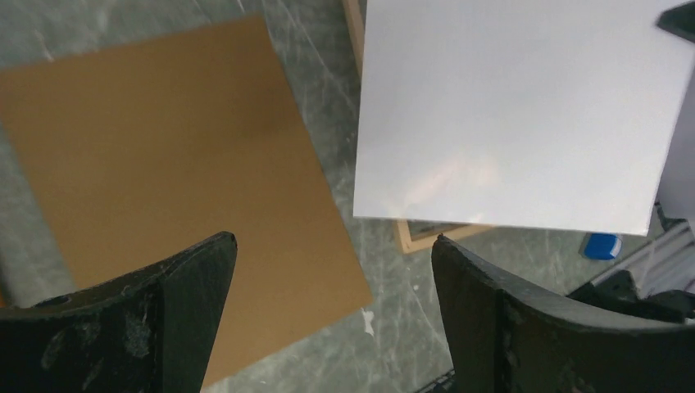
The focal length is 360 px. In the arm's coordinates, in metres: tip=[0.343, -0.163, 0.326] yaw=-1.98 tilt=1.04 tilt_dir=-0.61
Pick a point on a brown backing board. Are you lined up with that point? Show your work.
Brown backing board: pixel (157, 134)
Where the gripper would land, going straight down: (264, 241)
Error right in the image ~ -0.128 m
Error up in the image ~ 0.123 m
Image right, in the arm's axes = (cos(yaw), sin(yaw)) = (cos(-1.98), sin(-1.98)) = (-0.398, -0.917)
Image up, in the arm's axes = (-sin(yaw), cos(yaw)) = (0.917, -0.398)
Move = error right * image right + error up * image up = -0.128 * (-0.398, -0.917) + 0.123 * (0.917, -0.398) = (0.164, 0.068) m
Target = tip + move = (0.343, -0.163) + (0.164, 0.068) = (0.507, -0.095) m
Length of the move = sqrt(0.164**2 + 0.068**2) = 0.178 m
Lined up (within 0.02 m)? 0.178 >= 0.02, so no
